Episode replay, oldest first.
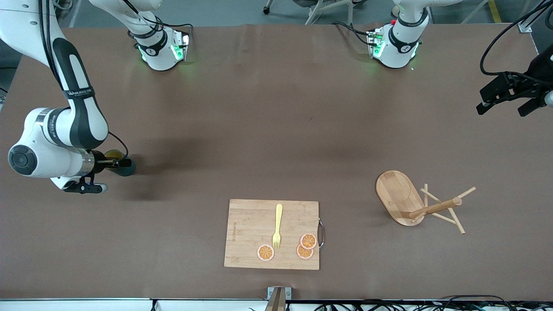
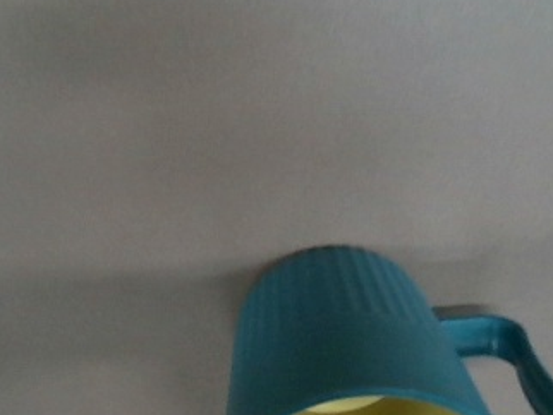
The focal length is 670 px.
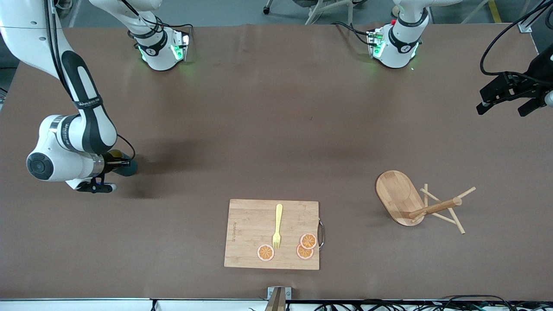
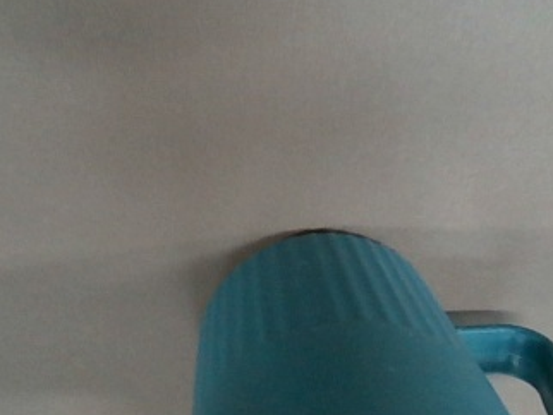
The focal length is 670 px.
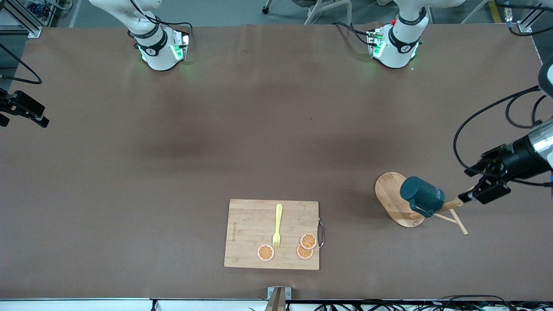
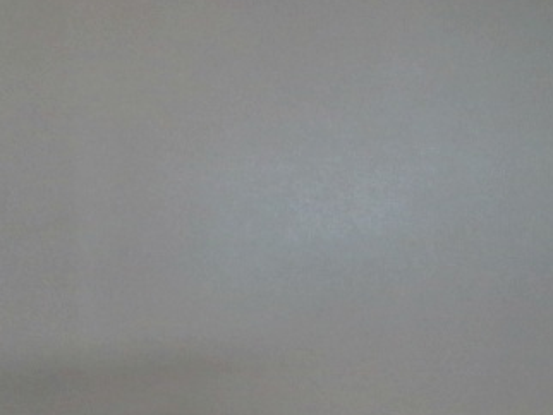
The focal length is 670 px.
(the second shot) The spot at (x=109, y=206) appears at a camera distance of 237 millimeters.
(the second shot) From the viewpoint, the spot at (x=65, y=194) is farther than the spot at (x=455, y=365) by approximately 43 millimeters.
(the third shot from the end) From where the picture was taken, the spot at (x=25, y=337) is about 208 millimeters away.
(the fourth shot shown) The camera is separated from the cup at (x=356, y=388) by 134 millimeters.
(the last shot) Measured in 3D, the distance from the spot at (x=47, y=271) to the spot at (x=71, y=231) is 45 millimeters.
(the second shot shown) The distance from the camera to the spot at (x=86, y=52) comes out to 219 millimeters.
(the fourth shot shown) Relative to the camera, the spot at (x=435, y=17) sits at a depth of 176 millimeters.
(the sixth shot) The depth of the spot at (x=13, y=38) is 623 millimeters.
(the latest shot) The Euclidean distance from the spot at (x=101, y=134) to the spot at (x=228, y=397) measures 272 millimeters.
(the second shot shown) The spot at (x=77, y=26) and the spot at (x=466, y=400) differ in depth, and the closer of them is the spot at (x=466, y=400).
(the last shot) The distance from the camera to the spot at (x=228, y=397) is 604 millimeters.
